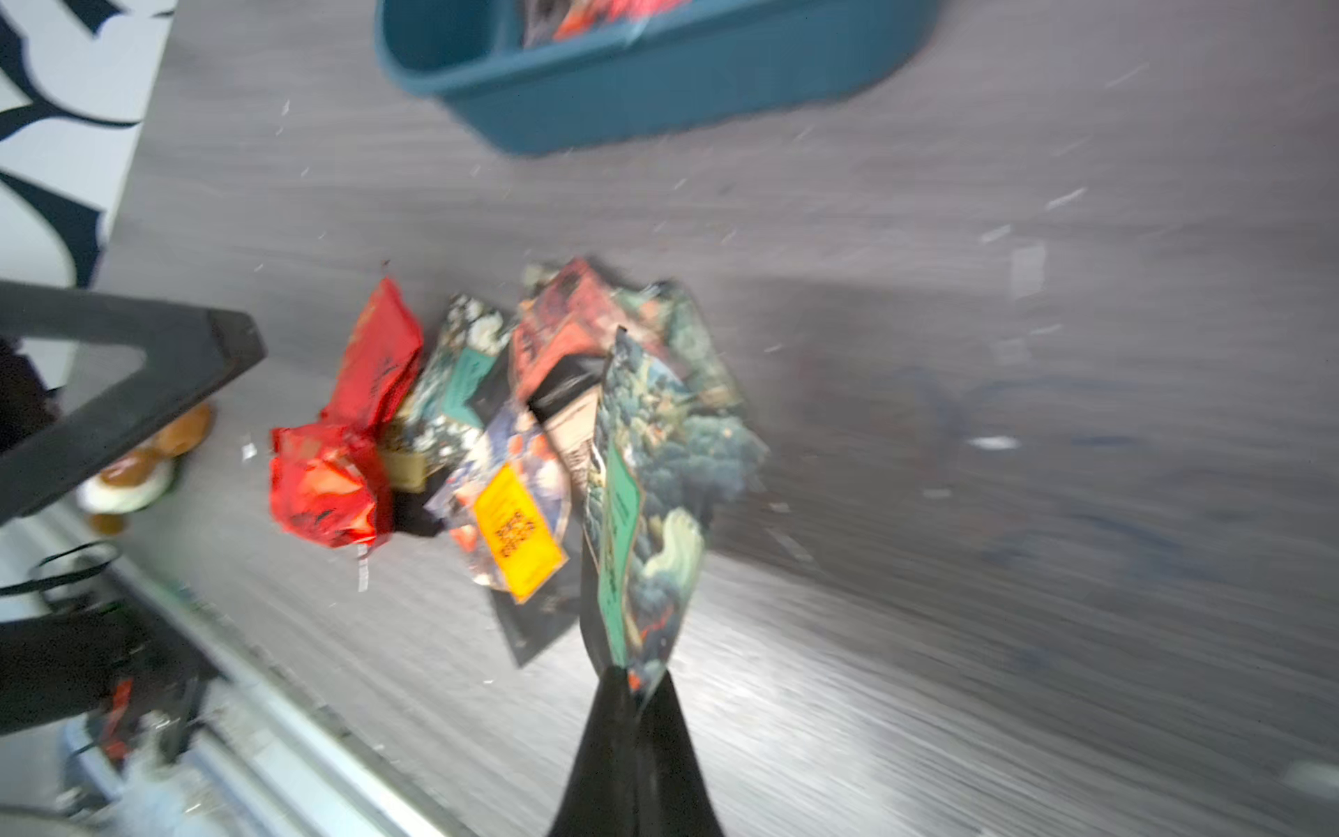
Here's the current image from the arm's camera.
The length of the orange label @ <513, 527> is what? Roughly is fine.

Approx. 0.05 m.

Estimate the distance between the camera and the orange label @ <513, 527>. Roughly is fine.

Approx. 0.20 m.

